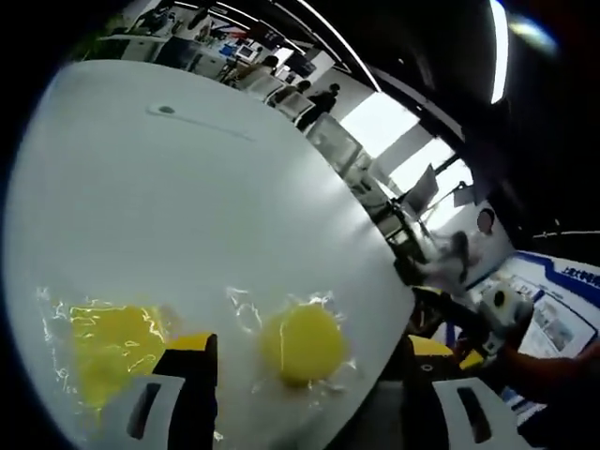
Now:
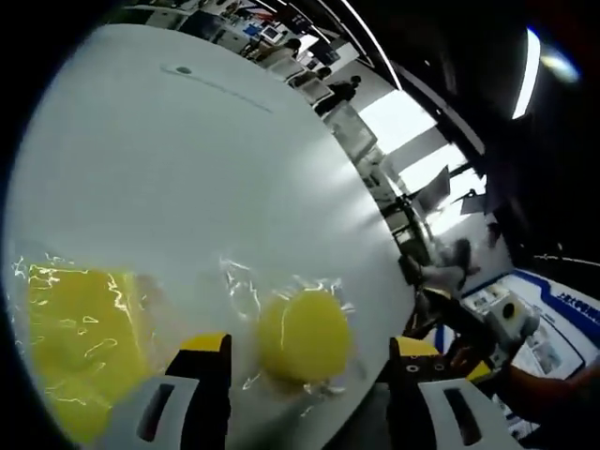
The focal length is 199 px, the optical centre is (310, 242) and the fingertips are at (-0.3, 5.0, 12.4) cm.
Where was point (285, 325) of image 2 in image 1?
[283, 336]
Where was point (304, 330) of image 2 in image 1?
[300, 339]
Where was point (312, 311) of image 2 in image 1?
[305, 323]
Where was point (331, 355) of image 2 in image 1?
[325, 358]
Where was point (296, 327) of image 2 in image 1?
[293, 337]
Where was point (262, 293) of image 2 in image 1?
[263, 312]
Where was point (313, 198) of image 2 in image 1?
[303, 217]
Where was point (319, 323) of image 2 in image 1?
[311, 332]
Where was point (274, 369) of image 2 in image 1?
[277, 374]
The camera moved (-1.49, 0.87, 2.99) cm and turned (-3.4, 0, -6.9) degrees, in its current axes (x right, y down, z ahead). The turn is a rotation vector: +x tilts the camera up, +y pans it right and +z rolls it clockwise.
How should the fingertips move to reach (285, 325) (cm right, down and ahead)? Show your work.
Same point in image 1: (283, 336)
Lens distortion: too large to triangulate
Depth by eye ~ 12.9 cm
Right of the camera ~ -1.7 cm
Down from the camera ~ 5.8 cm
From the fingertips = (right, down, depth) - fingertips = (-1.7, 5.8, 12.9) - (-0.3, 5.0, 12.4) = (-1.4, 0.8, 0.5) cm
If I closed now, would that point be between the fingertips? yes
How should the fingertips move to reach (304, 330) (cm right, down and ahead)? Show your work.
Same point in image 1: (300, 339)
Lens distortion: too large to triangulate
Depth by eye ~ 13.7 cm
Right of the camera ~ -0.5 cm
Down from the camera ~ 6.5 cm
From the fingertips = (right, down, depth) - fingertips = (-0.5, 6.5, 13.7) - (-0.3, 5.0, 12.4) = (-0.2, 1.5, 1.3) cm
If I closed now, would that point be between the fingertips? maybe
